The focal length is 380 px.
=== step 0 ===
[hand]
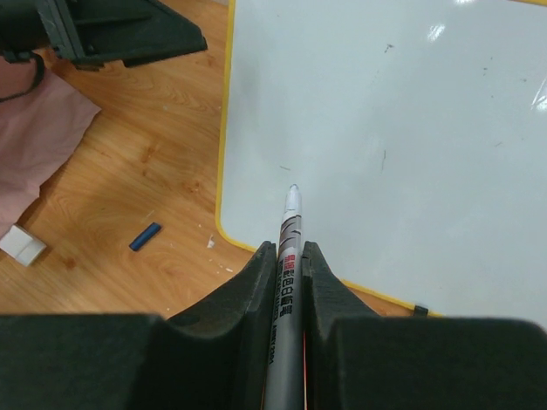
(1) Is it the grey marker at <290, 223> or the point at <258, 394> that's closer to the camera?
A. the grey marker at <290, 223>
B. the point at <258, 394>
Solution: B. the point at <258, 394>
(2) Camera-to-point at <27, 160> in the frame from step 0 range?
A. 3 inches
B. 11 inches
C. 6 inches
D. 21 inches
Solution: D. 21 inches
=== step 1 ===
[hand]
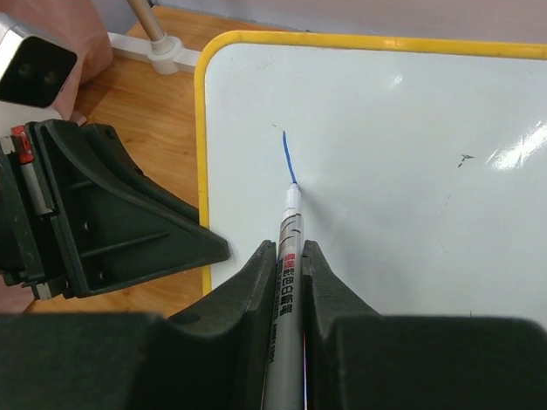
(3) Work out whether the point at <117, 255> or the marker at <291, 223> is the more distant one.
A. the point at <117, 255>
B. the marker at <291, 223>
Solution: A. the point at <117, 255>
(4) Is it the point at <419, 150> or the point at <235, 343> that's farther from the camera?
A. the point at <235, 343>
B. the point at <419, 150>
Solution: B. the point at <419, 150>
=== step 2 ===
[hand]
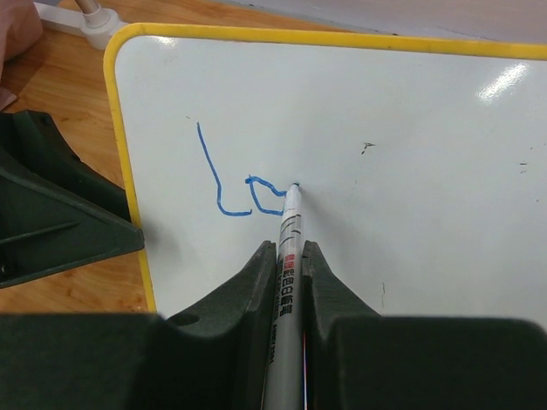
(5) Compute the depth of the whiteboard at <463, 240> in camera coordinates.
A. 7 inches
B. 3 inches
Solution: A. 7 inches
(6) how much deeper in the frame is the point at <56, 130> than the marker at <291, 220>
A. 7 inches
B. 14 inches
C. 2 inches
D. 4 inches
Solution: D. 4 inches
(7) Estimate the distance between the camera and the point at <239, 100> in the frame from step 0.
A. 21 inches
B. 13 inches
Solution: B. 13 inches
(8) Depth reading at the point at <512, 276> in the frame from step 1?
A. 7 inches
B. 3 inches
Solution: A. 7 inches
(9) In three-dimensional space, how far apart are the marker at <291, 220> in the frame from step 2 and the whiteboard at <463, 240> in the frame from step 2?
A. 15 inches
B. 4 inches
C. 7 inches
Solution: B. 4 inches
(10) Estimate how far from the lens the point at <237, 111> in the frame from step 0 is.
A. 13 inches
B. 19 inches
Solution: A. 13 inches
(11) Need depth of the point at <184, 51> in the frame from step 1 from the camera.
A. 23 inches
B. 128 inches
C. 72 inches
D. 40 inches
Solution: A. 23 inches
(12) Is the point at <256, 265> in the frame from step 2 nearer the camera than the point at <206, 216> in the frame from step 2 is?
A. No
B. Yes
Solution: B. Yes
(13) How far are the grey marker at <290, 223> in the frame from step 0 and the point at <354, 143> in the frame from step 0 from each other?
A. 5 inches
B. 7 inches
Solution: B. 7 inches
